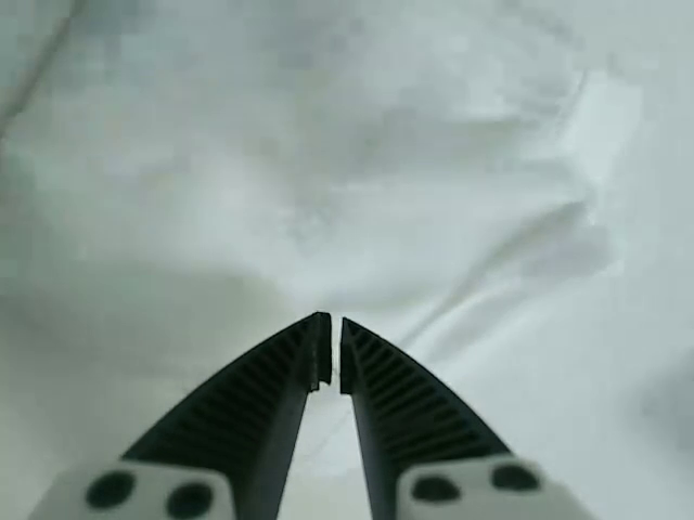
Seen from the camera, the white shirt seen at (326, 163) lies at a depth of 16.9 cm.
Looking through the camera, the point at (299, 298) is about 18.6 cm away.
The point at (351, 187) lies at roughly 17.2 cm from the camera.
